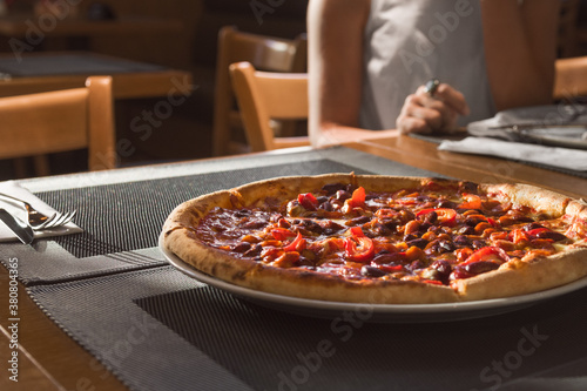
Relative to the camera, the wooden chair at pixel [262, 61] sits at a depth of 11.7 feet.
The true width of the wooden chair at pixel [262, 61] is 1.4 feet.
